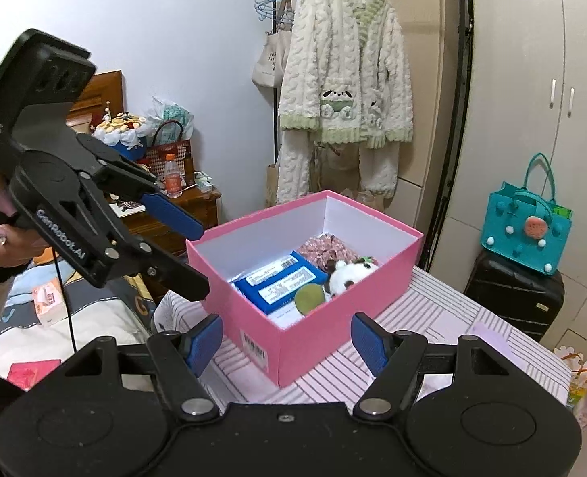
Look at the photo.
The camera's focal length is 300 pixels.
What distance separates the point at (x=44, y=136) from the camera (centimetres)? Roughly is fine. Digits only.
=> 13
In terms of depth, which comes first from the camera: the point at (x=174, y=179) or the point at (x=132, y=438)?
=> point at (x=132, y=438)
Is the camera more than 260 cm away from the point at (x=129, y=113)?
=> No.
What is the distance between the point at (x=44, y=136) and the point at (x=132, y=438), measured point to point (centimetres)? Roughly is fine. Digits only.
=> 18
Estimate how far the point at (x=196, y=50) lies from the point at (x=129, y=113) in the physical scene. Report lengths in centimetres. Roughly is fine. Digits only.
=> 43
